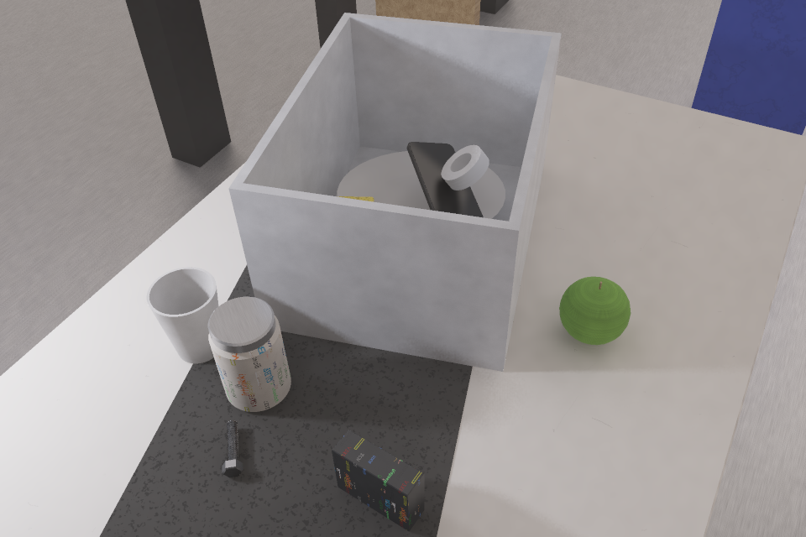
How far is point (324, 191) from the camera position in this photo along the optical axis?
41.32 inches

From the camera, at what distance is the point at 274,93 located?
2.86 meters

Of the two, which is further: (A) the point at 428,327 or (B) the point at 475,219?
(A) the point at 428,327

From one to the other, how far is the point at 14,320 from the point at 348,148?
1.40 m

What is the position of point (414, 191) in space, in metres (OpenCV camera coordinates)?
(0.016, -0.106, 1.034)

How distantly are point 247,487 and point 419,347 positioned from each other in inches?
9.74

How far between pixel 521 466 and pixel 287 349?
1.013 feet

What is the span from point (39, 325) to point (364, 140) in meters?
1.32

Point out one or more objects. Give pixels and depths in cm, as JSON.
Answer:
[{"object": "box", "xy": [379, 480], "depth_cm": 70.0}, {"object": "cup", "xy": [183, 299], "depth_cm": 89.2}]

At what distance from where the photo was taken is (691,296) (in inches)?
37.37

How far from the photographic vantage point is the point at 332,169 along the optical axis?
1.07 meters

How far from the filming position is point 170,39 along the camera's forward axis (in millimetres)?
2219

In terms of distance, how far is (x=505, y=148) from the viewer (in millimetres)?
1124

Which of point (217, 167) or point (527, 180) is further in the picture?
point (217, 167)

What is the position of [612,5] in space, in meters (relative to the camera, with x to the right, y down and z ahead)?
(0.923, -1.160, 3.306)

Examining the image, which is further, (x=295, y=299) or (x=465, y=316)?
(x=295, y=299)

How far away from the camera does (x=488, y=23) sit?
3214 mm

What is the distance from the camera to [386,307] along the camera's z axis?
2.767 ft
